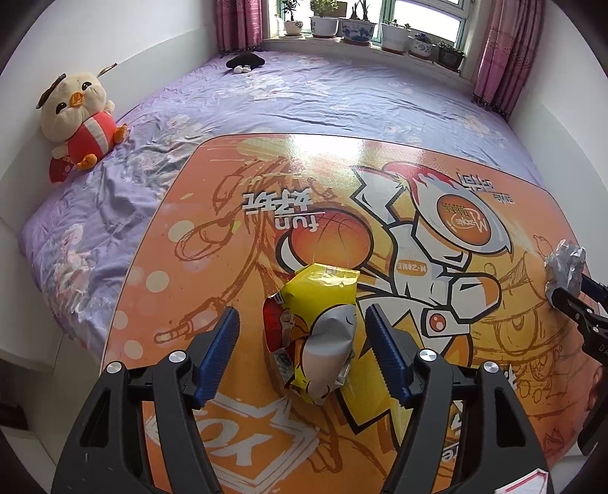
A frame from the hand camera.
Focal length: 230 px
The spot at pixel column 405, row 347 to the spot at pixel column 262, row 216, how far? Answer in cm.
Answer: Roughly 13.2 centimeters.
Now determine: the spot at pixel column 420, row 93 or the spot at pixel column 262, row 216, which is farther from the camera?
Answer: The spot at pixel column 420, row 93.
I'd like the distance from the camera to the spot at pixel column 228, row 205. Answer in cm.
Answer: 17.9 centimeters.
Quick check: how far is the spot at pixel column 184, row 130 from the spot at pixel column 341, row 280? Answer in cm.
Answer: I'd say 85.4 centimeters.
